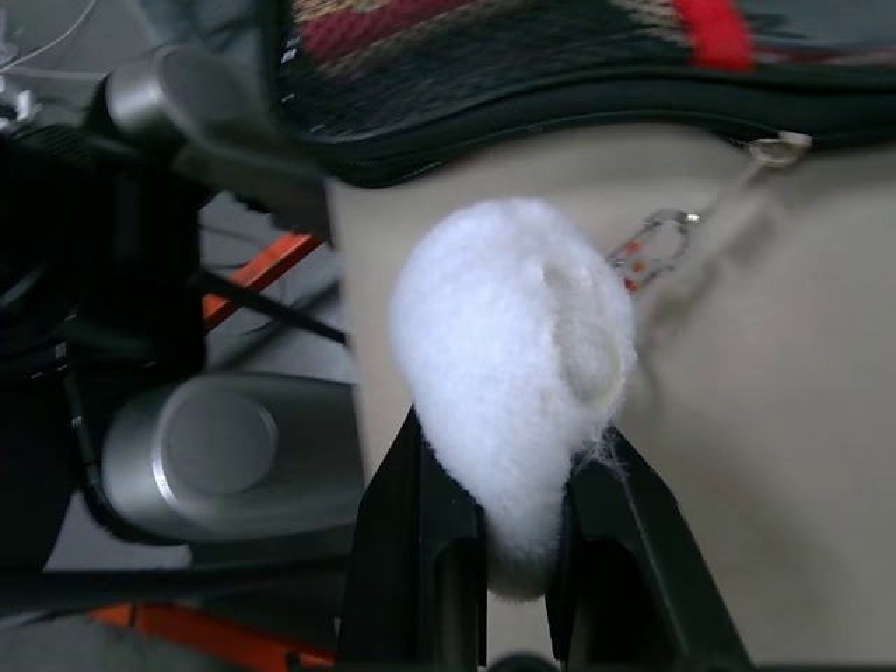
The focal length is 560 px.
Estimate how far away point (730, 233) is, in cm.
13.7
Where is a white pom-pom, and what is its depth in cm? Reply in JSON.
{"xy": [511, 321], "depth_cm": 6.5}
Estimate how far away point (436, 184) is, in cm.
16.7
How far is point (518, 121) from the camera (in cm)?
15.2
